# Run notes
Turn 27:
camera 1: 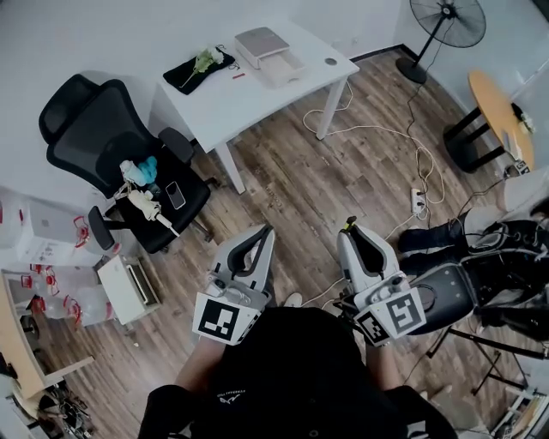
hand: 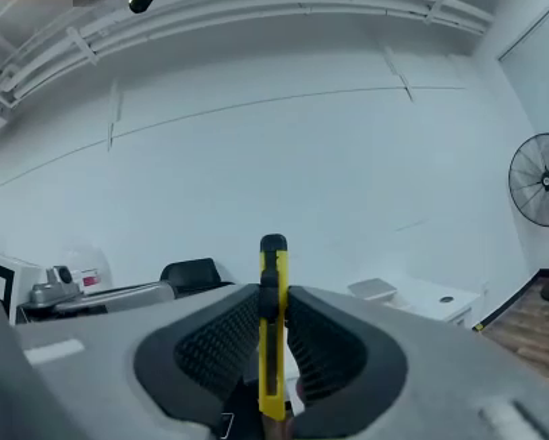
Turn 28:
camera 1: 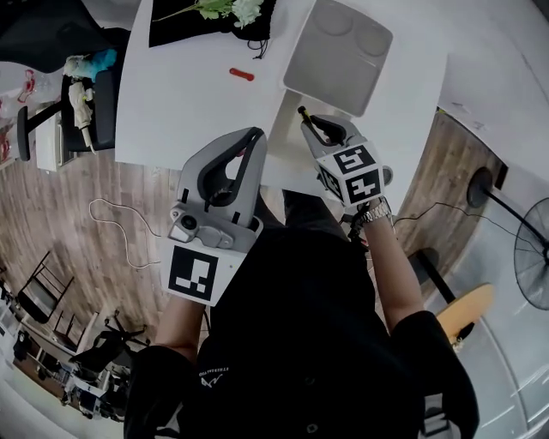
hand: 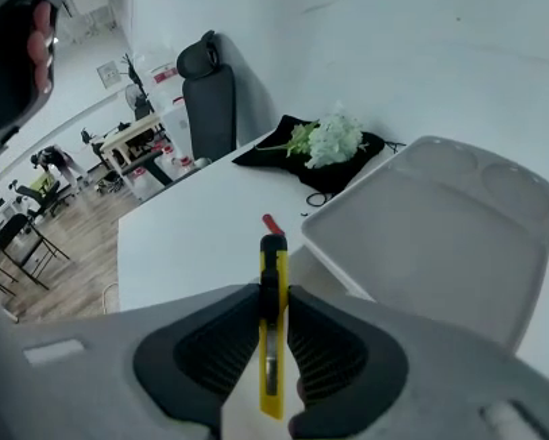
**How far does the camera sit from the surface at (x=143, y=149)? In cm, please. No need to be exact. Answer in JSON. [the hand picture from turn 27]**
{"answer_cm": 124}

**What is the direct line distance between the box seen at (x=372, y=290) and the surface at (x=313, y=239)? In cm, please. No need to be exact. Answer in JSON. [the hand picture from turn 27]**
{"answer_cm": 44}

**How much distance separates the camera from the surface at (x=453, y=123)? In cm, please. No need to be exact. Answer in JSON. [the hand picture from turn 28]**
{"answer_cm": 25}

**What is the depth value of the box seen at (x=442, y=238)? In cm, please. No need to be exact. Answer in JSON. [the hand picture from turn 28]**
{"answer_cm": 18}

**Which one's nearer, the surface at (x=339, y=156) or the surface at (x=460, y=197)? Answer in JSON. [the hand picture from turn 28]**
{"answer": "surface at (x=460, y=197)"}

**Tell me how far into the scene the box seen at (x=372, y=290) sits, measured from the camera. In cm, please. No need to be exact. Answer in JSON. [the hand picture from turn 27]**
{"answer_cm": 98}

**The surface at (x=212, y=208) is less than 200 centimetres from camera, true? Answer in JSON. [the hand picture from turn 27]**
{"answer": true}

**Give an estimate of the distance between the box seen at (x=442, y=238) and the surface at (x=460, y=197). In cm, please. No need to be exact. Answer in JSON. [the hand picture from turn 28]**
{"answer_cm": 7}

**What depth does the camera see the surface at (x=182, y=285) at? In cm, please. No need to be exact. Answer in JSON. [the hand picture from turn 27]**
{"answer_cm": 111}

